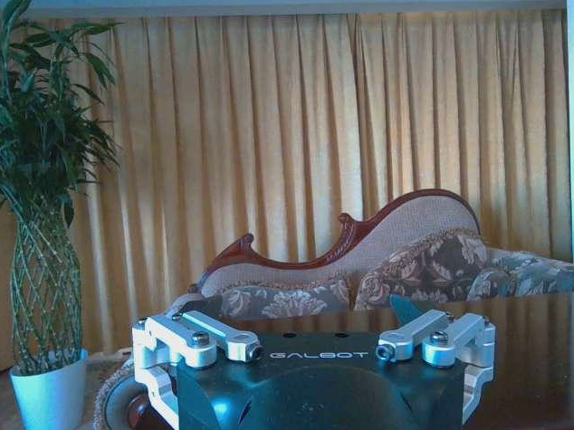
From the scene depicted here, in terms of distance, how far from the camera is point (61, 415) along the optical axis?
1727 millimetres

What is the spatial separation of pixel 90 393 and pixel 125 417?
50.34 inches

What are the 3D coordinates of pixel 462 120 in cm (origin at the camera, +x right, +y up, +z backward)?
(130.8, 70.4, -264.6)

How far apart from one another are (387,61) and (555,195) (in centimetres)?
163.4

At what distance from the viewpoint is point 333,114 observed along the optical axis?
2.551 m

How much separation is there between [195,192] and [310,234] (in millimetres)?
866

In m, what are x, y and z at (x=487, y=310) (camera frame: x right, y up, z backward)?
(0.450, -0.215, -0.789)

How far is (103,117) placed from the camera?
2426 mm

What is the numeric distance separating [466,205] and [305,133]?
115.8cm

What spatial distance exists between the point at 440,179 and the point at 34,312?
8.832 ft

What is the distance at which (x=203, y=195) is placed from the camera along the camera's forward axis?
2.511 metres

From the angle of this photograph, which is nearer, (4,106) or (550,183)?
(4,106)

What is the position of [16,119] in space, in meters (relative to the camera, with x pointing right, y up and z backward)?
(-1.231, 0.438, -1.626)

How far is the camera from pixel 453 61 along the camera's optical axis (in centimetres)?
263.1

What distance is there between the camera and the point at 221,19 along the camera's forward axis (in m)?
2.462

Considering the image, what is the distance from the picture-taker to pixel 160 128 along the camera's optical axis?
8.086 ft

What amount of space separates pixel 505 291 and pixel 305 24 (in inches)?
83.12

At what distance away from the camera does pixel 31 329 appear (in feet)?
5.661

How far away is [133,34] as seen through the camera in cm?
241.8

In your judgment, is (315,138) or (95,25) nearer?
(95,25)
